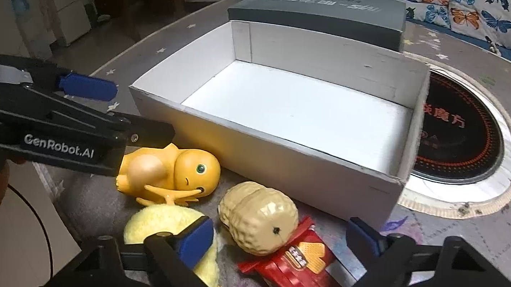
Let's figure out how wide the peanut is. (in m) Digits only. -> 0.04
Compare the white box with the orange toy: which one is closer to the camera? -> white box
